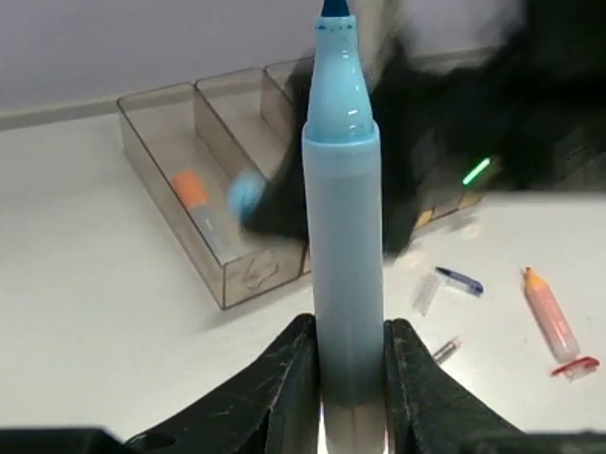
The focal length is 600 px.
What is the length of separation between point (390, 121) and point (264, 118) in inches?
17.44

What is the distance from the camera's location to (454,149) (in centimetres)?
24.0

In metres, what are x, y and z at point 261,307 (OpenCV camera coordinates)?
(-0.035, 0.070, 0.526)

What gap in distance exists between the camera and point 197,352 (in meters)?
0.491

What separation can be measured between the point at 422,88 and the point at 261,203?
10.1cm

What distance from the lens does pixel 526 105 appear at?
0.220 meters

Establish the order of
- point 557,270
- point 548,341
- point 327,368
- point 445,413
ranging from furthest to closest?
1. point 557,270
2. point 548,341
3. point 327,368
4. point 445,413

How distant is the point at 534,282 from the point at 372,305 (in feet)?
1.634

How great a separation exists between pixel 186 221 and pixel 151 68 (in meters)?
0.251

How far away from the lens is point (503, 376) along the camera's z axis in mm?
505

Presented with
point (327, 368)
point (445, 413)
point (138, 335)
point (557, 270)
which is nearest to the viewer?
point (445, 413)

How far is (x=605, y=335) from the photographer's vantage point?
1.793 feet

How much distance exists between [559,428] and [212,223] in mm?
356

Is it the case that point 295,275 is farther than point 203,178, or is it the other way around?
point 203,178

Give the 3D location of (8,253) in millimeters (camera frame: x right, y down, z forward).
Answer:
(-245, 24, 533)

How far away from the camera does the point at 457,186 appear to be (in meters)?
0.244

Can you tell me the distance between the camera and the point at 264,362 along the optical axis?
0.349 ft

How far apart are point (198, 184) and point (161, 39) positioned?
188 millimetres

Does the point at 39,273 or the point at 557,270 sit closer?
the point at 39,273

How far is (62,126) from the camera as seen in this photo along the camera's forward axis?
643 mm

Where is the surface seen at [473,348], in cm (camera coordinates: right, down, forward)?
(15.3, 11.0, 52.1)

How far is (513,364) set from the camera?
20.25 inches

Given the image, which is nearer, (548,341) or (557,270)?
(548,341)
